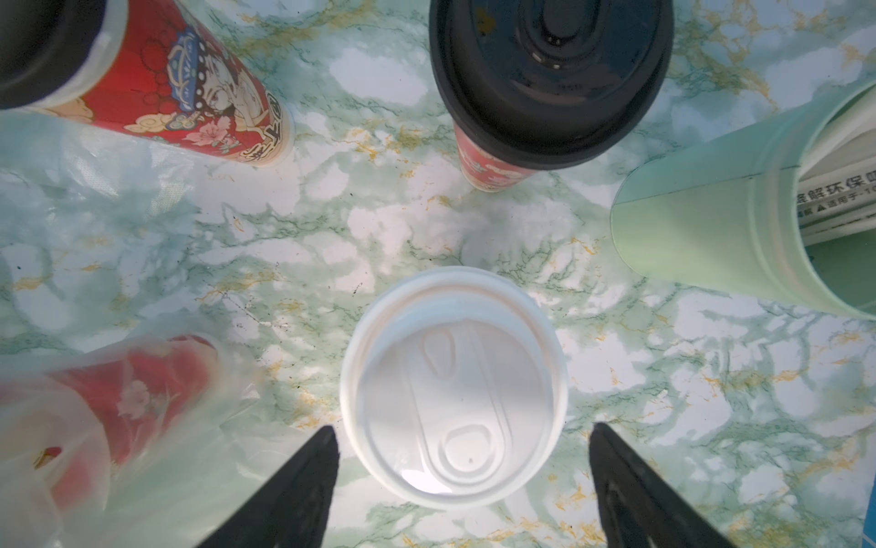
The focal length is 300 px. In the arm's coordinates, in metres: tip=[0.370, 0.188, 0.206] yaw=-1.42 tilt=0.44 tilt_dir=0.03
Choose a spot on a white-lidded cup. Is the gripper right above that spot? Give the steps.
White-lidded cup: pixel (485, 442)
Spot straight below the gripper: (444, 320)
Gap right in the image ~ 0.012 m
Gap up in the image ~ -0.013 m
Image right, in the arm's axes = (cos(yaw), sin(yaw)) = (cos(-1.42), sin(-1.42)) = (0.150, -0.989)
Image up, in the arm's axes = (-sin(yaw), cos(yaw)) = (0.989, 0.150)
Move = gap right * image right + gap up * image up = 0.012 * (0.150, -0.989) + (-0.013) * (0.989, 0.150) = (-0.011, -0.014) m
New position = tip + move = (0.370, 0.188) + (-0.011, -0.014) = (0.359, 0.174) m
Length of the move = sqrt((-0.011)**2 + (-0.014)**2) = 0.018 m
Lined up (within 0.02 m)? 0.018 < 0.02, so yes
